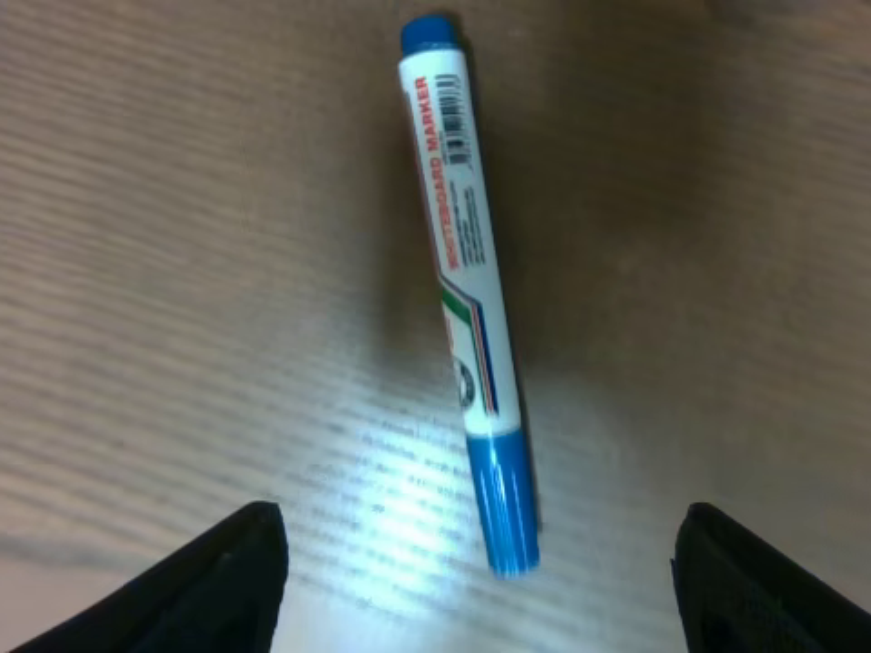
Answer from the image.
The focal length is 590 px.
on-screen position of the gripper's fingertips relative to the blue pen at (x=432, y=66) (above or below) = below
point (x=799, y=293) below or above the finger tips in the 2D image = above
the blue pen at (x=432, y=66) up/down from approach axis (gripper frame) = up 0.067 metres
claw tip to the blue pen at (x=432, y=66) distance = 0.103 metres
